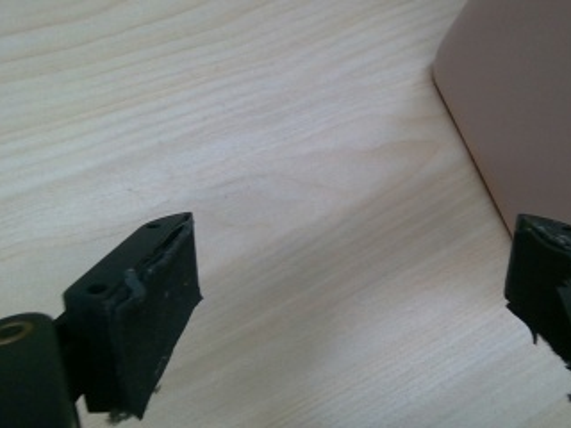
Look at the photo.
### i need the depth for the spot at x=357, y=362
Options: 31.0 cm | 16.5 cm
16.5 cm

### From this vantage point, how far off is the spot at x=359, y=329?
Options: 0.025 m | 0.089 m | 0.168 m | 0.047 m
0.168 m

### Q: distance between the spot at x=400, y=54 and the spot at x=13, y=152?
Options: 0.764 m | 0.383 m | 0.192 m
0.192 m

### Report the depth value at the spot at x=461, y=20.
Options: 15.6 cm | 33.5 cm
15.6 cm

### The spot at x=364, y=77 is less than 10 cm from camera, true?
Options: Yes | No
No

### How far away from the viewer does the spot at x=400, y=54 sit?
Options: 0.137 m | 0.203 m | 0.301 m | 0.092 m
0.203 m

